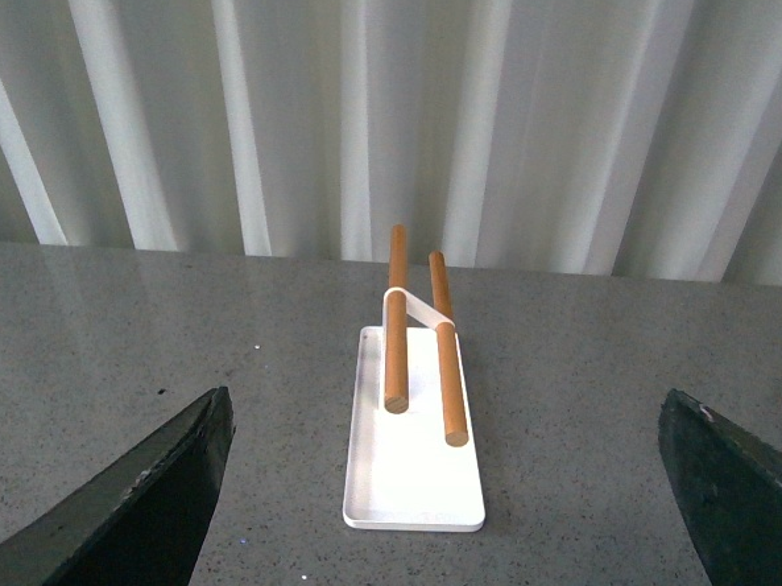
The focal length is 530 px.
I need the distance from the fingertips to the white tray at (412, 482). 0.338 m.
